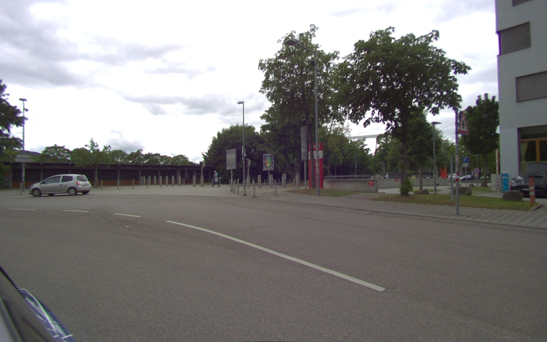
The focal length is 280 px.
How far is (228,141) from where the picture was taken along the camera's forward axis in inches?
1952

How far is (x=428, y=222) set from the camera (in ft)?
24.7

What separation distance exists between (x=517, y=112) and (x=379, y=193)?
608 inches

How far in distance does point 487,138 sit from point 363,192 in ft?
73.1

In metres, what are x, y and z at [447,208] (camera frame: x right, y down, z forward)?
(6.10, 1.27, 9.70)

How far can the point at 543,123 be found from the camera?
20642mm

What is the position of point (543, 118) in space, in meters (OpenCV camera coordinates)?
(19.87, -3.64, 20.60)

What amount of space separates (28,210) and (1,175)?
103ft

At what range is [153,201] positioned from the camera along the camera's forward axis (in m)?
14.7

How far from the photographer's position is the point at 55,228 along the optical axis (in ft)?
25.0

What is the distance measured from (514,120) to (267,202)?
21.4 metres

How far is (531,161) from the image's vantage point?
21299 millimetres

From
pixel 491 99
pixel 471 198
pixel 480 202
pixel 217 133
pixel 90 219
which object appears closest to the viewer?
pixel 90 219

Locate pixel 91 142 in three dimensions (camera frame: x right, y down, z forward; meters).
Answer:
(-20.43, -3.10, 32.74)

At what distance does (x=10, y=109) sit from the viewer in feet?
106

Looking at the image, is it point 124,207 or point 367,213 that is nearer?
point 367,213

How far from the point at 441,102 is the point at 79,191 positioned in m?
22.5

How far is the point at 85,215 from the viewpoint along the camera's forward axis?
9.88 metres

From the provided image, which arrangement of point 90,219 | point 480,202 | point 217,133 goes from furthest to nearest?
point 217,133, point 480,202, point 90,219

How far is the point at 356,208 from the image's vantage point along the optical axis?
426 inches

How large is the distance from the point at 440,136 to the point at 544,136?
6.48 meters

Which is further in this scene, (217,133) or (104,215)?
(217,133)
